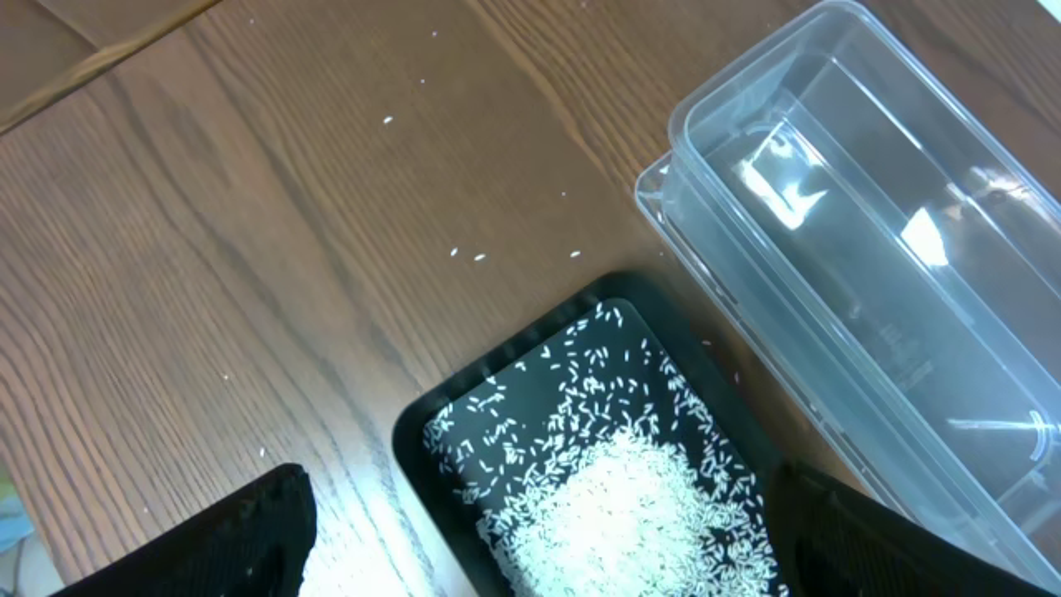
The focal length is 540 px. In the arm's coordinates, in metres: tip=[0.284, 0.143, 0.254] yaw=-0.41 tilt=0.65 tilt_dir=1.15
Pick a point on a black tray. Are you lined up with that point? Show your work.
Black tray: pixel (627, 287)
Where the gripper would land if lowered straight down: (526, 427)
Gap right in the image ≈ 0.068 m
Gap up in the image ≈ 0.095 m
Image right, in the arm's axes = (cos(yaw), sin(yaw)) = (cos(-0.41), sin(-0.41)) = (0.917, -0.399)
Image up, in the arm's axes = (-sin(yaw), cos(yaw)) = (0.399, 0.917)
Move = gap right * image right + gap up * image up = 0.068 * (0.917, -0.399) + 0.095 * (0.399, 0.917) = (0.100, 0.060) m
New position = tip + move = (0.284, 0.143) + (0.100, 0.060) = (0.384, 0.203) m
Length of the move = sqrt(0.100^2 + 0.060^2) = 0.117 m
Lined up (within 0.02 m)? 0.117 >= 0.02, so no
